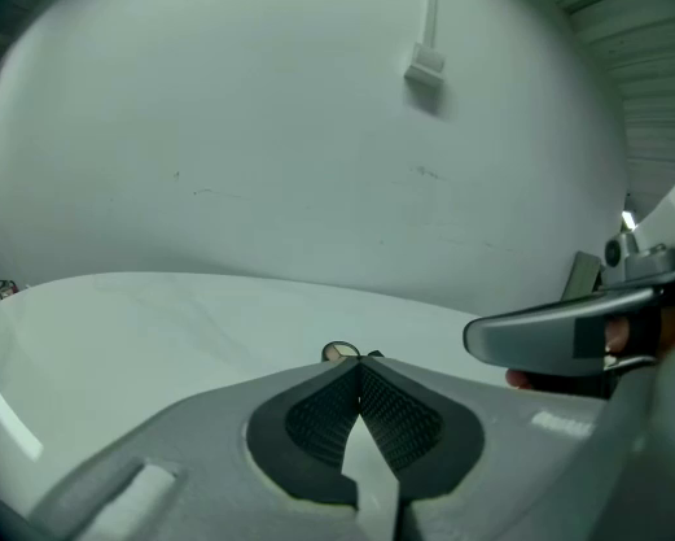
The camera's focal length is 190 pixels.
What's the range from the camera to the spot at (239, 117)? Reply in plain English.
Answer: From where the picture was taken, the spot at (239, 117) is about 33.9 centimeters away.
Report the depth value at the compact at (337, 352). Reply in plain English.
Answer: Relative to the camera, the compact at (337, 352) sits at a depth of 24.7 centimeters.
What's the difference between how far the spot at (531, 264) is and how far the spot at (473, 370) is from the camera? Reply in plain English.
Answer: Depth-wise, the spot at (531, 264) exceeds the spot at (473, 370) by 28.0 centimeters.
Between the spot at (264, 178) and the spot at (442, 369), which is at greater depth? Reply in plain English.
Answer: Of the pair the spot at (264, 178) and the spot at (442, 369), the one farther out is the spot at (264, 178).
